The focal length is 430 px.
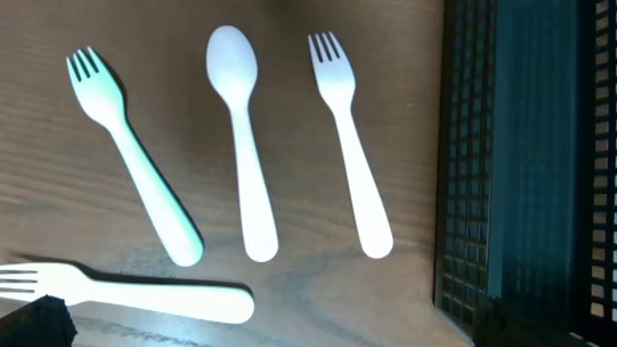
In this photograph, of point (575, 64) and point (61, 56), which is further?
point (575, 64)

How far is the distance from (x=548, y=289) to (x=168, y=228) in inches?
10.60

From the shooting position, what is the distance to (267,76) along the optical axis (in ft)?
0.97

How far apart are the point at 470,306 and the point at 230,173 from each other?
0.547ft

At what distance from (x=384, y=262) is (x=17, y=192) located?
247mm

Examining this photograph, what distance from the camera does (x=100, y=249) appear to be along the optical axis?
26.8cm

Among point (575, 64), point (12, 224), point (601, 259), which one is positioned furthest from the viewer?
point (575, 64)

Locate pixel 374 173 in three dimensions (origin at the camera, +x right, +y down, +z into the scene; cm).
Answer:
(4.5, 0.0, 30.5)

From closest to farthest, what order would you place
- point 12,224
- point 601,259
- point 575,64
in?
point 12,224 → point 601,259 → point 575,64

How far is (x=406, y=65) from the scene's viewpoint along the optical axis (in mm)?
314

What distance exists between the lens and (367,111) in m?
0.31

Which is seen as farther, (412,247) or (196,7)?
(412,247)

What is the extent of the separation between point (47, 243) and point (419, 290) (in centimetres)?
25.0

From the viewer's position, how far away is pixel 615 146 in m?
0.30

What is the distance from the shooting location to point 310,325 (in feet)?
0.96

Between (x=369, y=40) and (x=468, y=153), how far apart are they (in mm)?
105

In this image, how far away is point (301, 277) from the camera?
29.2cm

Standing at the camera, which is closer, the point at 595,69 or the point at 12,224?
the point at 12,224

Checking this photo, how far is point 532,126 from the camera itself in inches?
12.83

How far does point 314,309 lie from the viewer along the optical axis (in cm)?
29.3

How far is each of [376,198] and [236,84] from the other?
0.405 feet

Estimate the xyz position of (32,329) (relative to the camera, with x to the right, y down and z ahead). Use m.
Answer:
(-0.053, 0.030, 0.079)

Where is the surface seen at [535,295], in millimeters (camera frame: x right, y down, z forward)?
(159, 87, 321)
